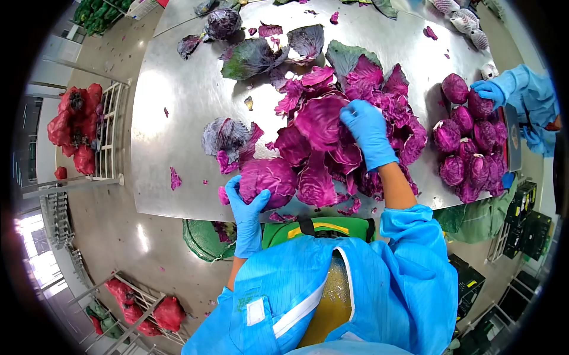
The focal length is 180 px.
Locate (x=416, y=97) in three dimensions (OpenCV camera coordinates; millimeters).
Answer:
(386, -233, 418)

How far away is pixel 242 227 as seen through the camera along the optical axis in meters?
0.348

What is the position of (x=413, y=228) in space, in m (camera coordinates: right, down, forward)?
(0.218, 0.096, 0.257)

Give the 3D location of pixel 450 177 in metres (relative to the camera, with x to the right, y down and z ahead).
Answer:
(0.467, 0.011, 0.374)

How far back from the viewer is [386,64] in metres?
0.415

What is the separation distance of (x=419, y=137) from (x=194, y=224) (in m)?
0.875

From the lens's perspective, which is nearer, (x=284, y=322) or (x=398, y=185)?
(x=284, y=322)

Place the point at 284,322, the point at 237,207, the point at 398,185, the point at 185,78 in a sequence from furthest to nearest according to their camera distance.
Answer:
the point at 185,78 > the point at 237,207 > the point at 398,185 > the point at 284,322

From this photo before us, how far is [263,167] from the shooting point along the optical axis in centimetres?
35.4

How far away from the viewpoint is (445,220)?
820mm

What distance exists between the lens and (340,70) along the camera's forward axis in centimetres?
40.9

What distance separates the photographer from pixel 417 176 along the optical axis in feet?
1.433

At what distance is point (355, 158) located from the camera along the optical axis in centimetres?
41.1

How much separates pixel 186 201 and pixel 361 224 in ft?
1.667

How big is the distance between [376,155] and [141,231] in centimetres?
214.0

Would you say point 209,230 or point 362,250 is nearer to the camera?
point 362,250

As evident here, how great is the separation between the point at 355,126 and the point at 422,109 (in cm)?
31.7

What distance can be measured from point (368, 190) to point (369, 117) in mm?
215

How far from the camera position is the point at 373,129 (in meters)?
0.296

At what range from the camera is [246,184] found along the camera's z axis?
13.79 inches

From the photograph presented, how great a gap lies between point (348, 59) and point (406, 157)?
1.018ft

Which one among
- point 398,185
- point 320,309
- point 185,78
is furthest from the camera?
point 185,78

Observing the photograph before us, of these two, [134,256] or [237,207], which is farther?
[134,256]
